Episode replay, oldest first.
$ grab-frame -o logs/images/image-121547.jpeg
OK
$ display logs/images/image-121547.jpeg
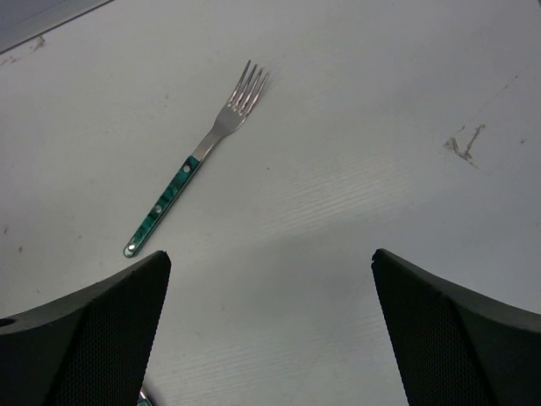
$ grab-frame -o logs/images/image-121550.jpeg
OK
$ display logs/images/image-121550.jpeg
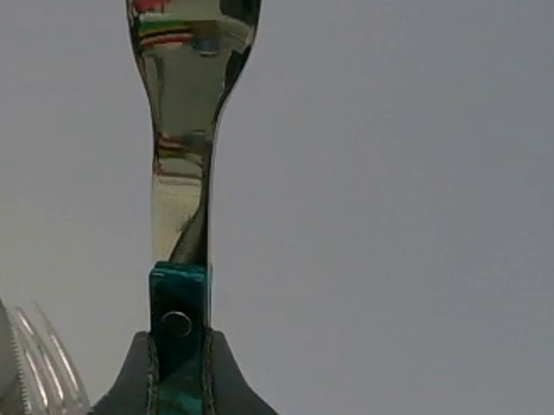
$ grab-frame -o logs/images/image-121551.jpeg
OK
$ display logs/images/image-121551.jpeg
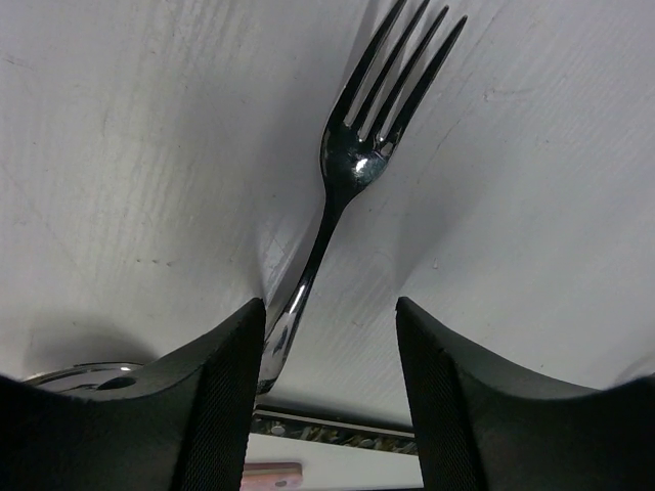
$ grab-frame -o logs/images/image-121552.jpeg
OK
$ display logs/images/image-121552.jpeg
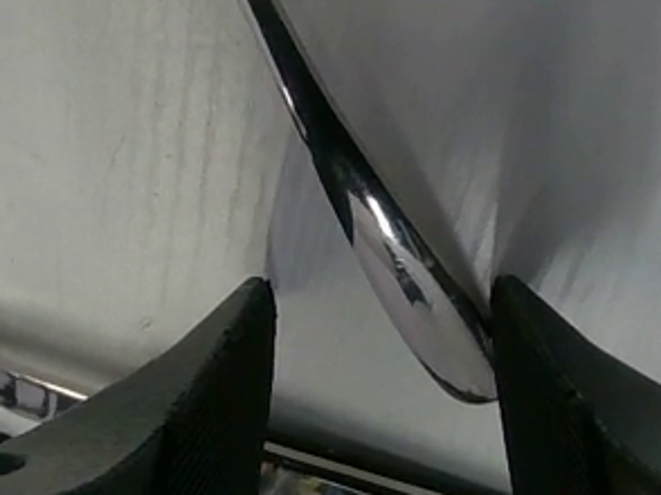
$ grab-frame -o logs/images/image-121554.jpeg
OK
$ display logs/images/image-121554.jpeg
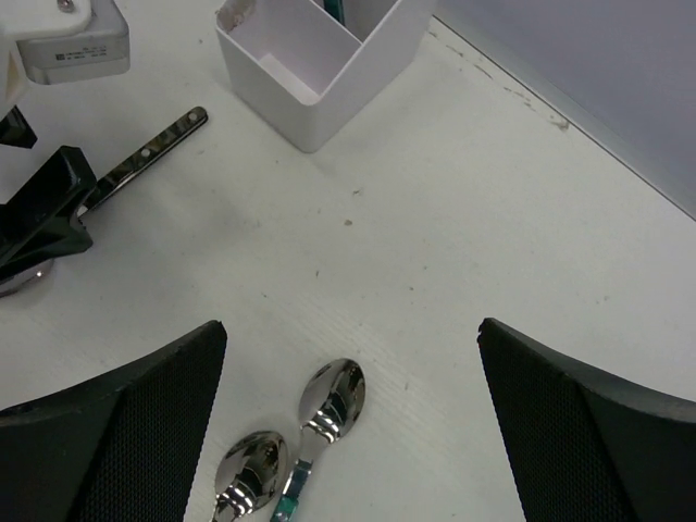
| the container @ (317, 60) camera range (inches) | 12.4 |
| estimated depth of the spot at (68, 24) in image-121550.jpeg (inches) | 12.5 |
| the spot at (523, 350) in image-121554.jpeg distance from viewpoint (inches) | 4.3 |
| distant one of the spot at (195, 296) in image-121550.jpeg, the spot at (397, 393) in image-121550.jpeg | spot at (397, 393) in image-121550.jpeg |
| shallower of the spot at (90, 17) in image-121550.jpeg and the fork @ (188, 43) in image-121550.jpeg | fork @ (188, 43) in image-121550.jpeg |
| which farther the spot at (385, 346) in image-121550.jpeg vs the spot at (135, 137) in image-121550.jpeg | spot at (135, 137) in image-121550.jpeg |
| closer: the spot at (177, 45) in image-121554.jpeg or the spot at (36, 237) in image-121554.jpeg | spot at (36, 237) in image-121554.jpeg |
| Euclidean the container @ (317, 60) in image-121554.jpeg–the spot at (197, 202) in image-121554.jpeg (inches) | 5.5 |
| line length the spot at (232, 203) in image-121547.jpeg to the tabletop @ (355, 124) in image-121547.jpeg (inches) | 5.1 |
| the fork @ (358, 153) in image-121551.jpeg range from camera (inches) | 4.8 |
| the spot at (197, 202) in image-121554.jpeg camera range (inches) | 12.8 |
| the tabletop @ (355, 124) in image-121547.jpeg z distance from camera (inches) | 12.0 |
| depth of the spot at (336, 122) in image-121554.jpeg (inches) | 13.1 |
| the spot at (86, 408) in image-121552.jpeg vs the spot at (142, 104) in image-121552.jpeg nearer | spot at (86, 408) in image-121552.jpeg |
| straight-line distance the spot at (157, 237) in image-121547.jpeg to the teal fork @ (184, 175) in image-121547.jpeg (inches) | 2.6 |
